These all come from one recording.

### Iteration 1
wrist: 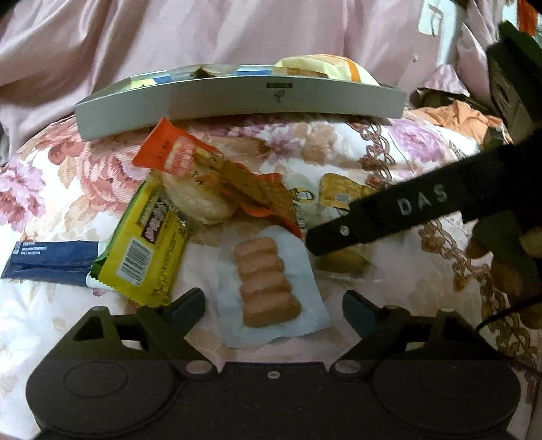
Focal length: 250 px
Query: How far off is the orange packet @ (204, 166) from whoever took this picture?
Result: Close to 18.0 cm.
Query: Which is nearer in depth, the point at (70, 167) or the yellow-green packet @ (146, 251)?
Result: The yellow-green packet @ (146, 251), it seems.
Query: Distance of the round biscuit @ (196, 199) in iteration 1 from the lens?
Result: The camera is 16.8 cm from the round biscuit @ (196, 199) in iteration 1.

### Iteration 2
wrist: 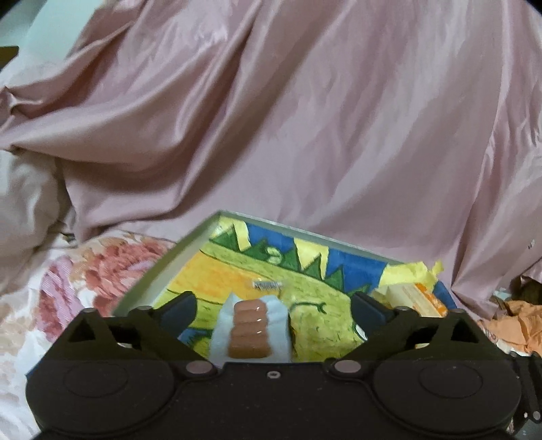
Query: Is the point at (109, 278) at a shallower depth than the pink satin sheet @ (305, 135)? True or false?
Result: true
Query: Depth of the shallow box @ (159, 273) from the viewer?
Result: The shallow box @ (159, 273) sits about 22.9 cm away.
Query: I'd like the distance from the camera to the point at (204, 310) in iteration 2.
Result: Somewhere near 22.9 cm.
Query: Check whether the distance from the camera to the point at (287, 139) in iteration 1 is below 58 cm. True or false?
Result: true
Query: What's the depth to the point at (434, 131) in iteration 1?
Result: About 28.5 cm from the camera.
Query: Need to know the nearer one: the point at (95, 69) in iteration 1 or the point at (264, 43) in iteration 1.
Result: The point at (95, 69) in iteration 1 is closer to the camera.
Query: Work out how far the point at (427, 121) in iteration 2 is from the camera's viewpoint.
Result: It's 33.5 cm away.
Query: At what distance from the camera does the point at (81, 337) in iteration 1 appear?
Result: It's roughly 6.7 cm from the lens.
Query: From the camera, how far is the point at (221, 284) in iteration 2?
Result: It's about 27.3 cm away.
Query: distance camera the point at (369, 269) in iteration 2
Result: Maybe 35.9 cm.
